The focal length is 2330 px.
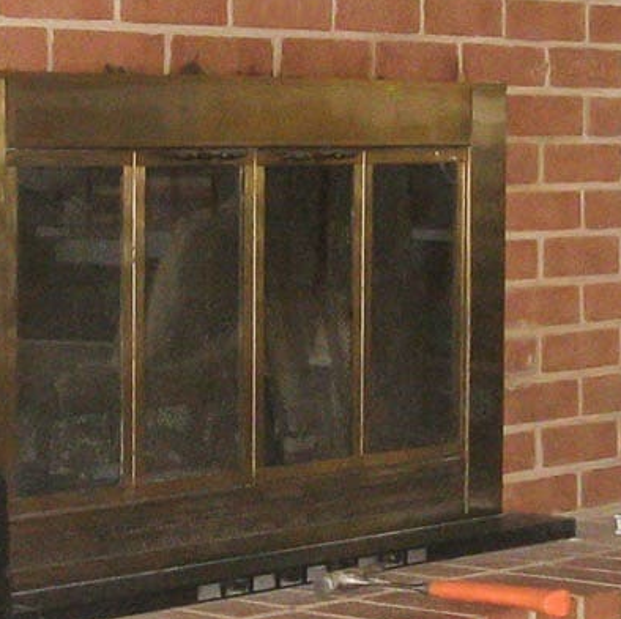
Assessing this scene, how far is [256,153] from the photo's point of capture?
117 inches

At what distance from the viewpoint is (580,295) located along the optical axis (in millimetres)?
3527

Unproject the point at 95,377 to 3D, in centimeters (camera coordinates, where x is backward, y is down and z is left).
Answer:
(-281, 8, 26)

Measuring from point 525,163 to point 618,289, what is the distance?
0.30m

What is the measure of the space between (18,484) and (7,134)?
0.41m

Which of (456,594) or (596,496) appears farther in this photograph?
(596,496)

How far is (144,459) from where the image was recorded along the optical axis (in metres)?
2.89

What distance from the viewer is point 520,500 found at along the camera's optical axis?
3.45 metres

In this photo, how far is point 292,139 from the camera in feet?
9.83

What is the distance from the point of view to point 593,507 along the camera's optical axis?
141 inches

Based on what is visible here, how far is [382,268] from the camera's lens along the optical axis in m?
3.16

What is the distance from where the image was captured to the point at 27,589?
8.93ft

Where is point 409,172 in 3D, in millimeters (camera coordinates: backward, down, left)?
(-3189, -188, -135)

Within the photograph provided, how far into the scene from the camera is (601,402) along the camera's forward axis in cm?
358

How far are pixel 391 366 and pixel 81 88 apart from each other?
2.22 feet

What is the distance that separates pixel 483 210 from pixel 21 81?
84 cm

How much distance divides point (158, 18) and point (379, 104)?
14.3 inches

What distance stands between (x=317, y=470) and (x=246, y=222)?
36 centimetres

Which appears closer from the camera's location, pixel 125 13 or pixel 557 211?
pixel 125 13

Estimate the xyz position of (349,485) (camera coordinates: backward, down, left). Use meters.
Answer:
(-3.14, 0.24, -0.05)
